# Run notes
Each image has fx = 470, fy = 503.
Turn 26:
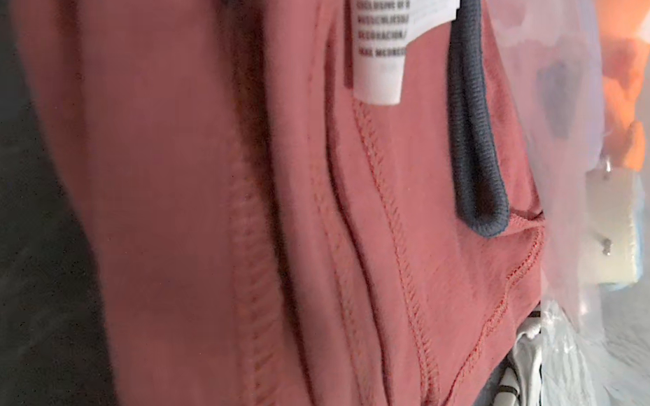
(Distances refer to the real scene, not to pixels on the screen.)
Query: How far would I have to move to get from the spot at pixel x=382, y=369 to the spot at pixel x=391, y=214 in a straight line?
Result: 3.4 cm
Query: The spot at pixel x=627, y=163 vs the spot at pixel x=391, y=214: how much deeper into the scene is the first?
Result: 22.6 cm
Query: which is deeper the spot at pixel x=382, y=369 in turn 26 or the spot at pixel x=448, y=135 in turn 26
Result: the spot at pixel x=448, y=135 in turn 26
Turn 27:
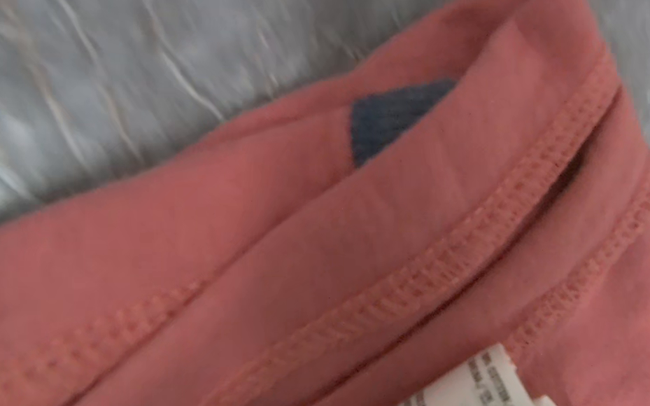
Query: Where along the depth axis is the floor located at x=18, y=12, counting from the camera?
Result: 7.2 cm
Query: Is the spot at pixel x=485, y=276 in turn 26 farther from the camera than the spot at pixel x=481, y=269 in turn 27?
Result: yes
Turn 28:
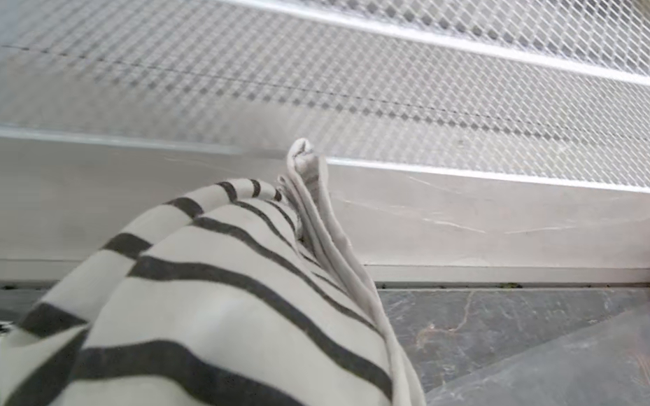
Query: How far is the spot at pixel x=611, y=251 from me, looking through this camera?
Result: 59.6 cm
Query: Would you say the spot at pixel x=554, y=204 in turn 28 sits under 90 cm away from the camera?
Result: yes
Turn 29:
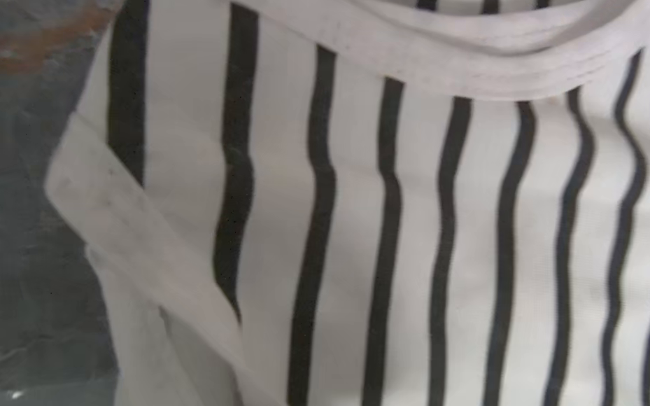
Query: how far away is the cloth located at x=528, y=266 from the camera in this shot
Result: 12.2 cm
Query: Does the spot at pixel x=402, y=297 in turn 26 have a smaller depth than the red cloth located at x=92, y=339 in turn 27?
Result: no
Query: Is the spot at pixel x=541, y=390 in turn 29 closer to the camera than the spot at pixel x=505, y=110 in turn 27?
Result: no
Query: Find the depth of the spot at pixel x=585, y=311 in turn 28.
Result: 57.2 cm
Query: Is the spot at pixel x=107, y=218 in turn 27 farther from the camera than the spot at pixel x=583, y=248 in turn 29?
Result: no
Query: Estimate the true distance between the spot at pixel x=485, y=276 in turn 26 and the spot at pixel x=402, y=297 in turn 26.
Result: 7.2 cm
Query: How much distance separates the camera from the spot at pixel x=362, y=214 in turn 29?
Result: 11.4 cm
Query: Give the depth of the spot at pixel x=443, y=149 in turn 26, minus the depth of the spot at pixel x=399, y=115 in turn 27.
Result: 6.0 cm
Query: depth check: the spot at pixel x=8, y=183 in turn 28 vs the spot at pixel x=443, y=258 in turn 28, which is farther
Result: the spot at pixel x=443, y=258 in turn 28
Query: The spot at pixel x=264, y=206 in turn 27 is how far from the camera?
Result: 8.0 cm
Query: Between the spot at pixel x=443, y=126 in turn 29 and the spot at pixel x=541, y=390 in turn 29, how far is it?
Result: 7.5 cm
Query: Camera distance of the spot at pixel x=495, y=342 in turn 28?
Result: 51.9 cm
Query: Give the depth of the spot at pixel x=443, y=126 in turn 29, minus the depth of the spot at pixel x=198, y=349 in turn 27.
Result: 4.1 cm
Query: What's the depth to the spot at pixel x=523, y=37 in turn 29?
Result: 12.2 cm
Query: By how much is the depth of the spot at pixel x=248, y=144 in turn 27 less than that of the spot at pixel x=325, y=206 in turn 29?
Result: 3.5 cm
